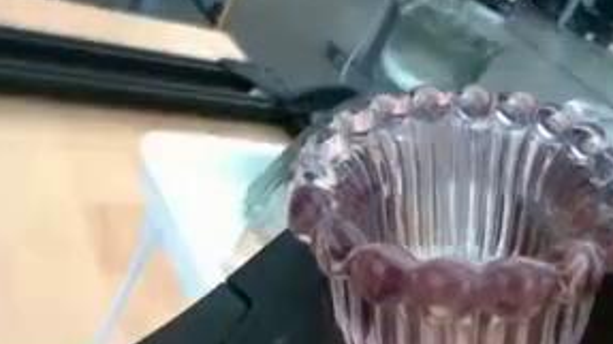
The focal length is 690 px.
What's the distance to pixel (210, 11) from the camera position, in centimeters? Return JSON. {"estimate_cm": 313.2}
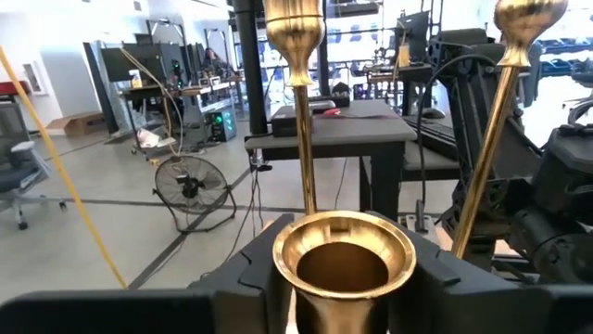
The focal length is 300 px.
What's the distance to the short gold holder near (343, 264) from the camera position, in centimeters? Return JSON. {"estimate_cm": 9.0}
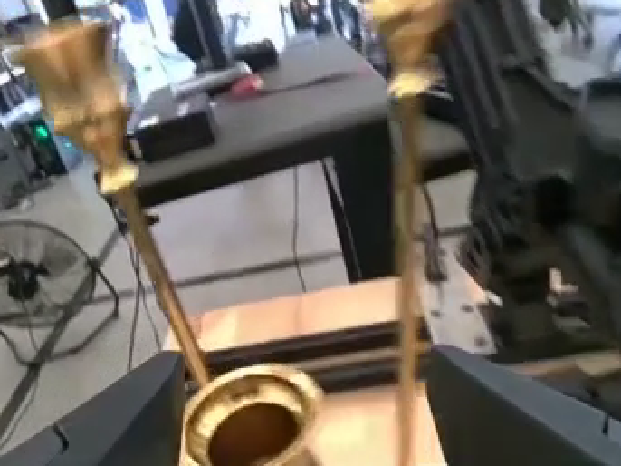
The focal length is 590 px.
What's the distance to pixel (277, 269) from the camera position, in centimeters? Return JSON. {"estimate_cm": 249.7}
